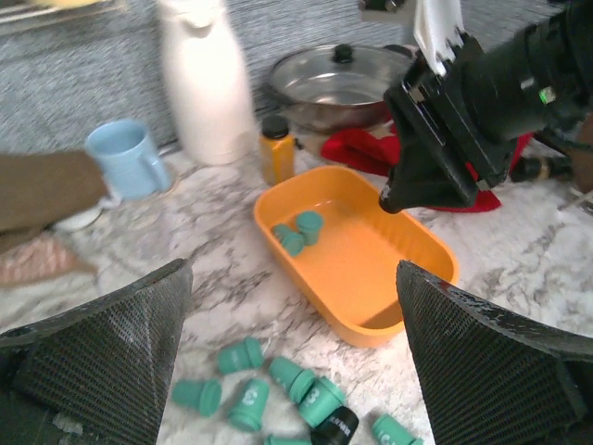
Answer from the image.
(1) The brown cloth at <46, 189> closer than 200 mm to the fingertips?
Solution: No
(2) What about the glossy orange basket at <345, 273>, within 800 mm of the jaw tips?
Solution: Yes
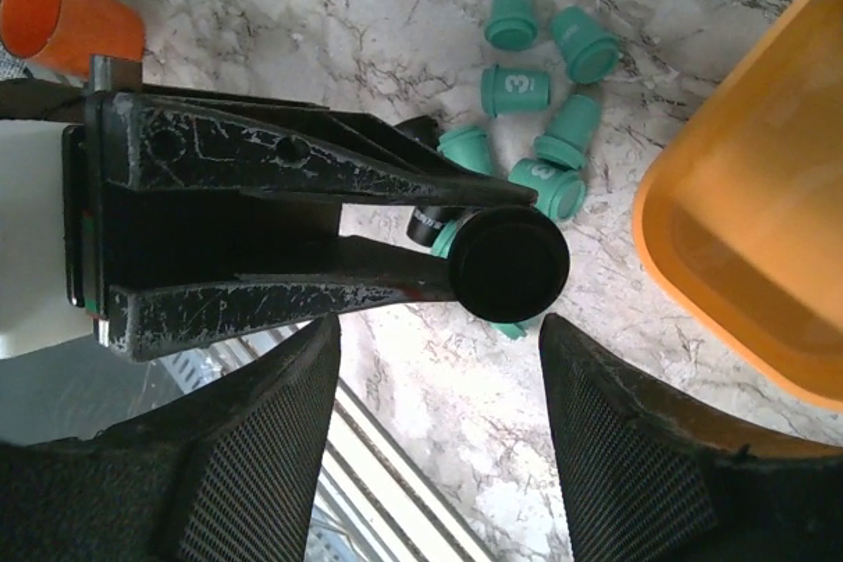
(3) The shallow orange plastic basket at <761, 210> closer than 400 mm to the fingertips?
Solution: Yes
